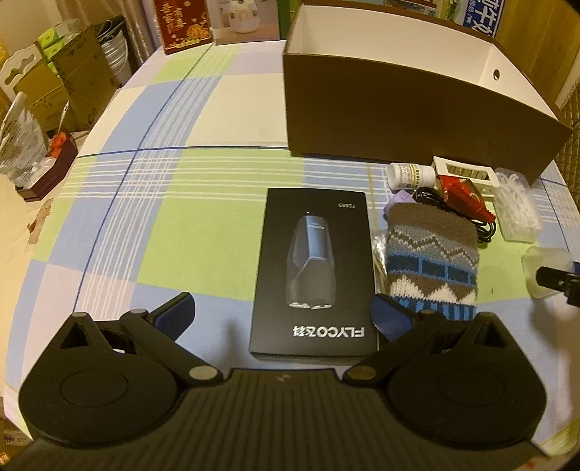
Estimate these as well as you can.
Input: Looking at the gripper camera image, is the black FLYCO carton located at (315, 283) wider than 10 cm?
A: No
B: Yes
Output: A: No
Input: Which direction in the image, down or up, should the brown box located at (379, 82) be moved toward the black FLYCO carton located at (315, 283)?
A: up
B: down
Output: B: down
